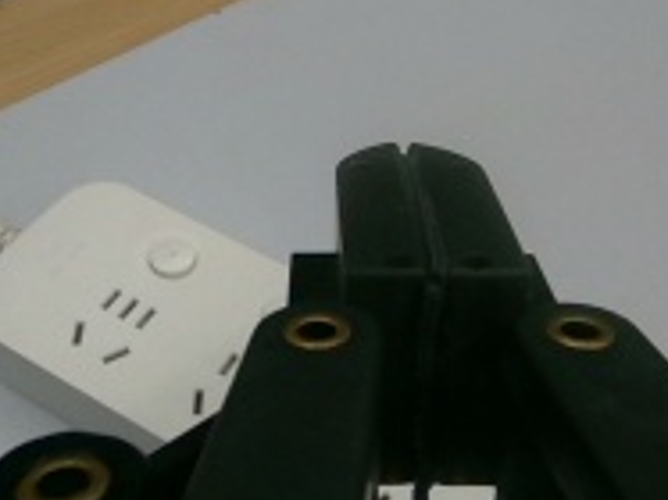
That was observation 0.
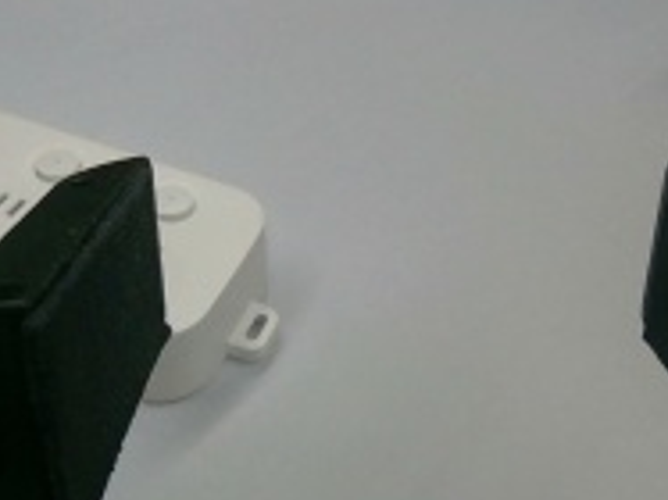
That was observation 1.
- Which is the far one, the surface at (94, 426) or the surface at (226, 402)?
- the surface at (226, 402)
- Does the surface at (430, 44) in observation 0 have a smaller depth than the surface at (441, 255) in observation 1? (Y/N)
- N
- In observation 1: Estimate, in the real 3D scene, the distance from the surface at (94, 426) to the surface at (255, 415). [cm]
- 15.0 cm
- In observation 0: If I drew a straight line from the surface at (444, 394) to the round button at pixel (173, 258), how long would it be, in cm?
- 16.9 cm
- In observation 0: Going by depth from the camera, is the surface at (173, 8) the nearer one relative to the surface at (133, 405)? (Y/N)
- N
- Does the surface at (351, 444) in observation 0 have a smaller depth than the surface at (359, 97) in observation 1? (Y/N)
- Y
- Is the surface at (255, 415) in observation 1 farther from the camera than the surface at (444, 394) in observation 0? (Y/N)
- Y
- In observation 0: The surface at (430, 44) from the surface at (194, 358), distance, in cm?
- 21.7 cm
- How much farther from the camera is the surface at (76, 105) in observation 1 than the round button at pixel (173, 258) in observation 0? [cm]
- 9.3 cm
